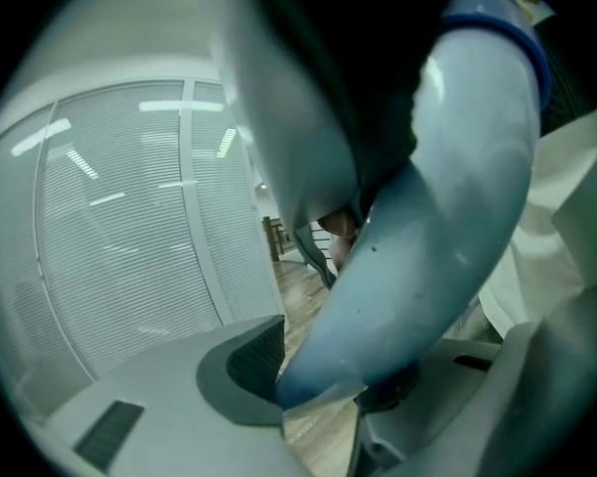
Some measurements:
> Depth estimate for the surface at [279, 272], please.
A. 1368 cm B. 340 cm C. 682 cm D. 2742 cm
B. 340 cm
> Depth estimate for the surface at [252, 264], please.
A. 33 cm B. 119 cm C. 228 cm D. 63 cm
B. 119 cm
> Depth estimate for the surface at [223, 283], please.
A. 62 cm B. 287 cm C. 172 cm D. 103 cm
D. 103 cm
> Depth estimate for the surface at [247, 267], please.
A. 116 cm B. 67 cm
A. 116 cm
> Depth estimate for the surface at [310, 281], please.
A. 158 cm B. 101 cm C. 245 cm
C. 245 cm
> Depth estimate for the surface at [173, 195], please.
A. 83 cm B. 41 cm
A. 83 cm
> What's the camera depth reading for the surface at [318, 280]?
A. 133 cm B. 461 cm C. 248 cm
C. 248 cm
